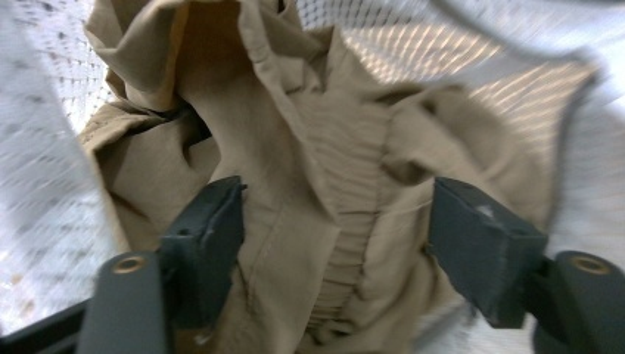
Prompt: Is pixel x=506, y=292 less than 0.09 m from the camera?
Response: yes

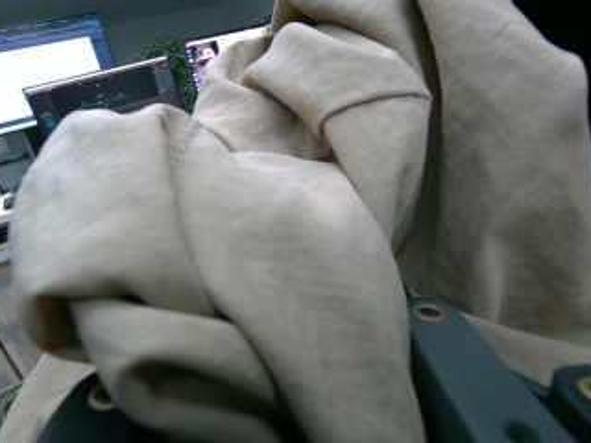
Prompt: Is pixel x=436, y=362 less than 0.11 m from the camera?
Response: yes

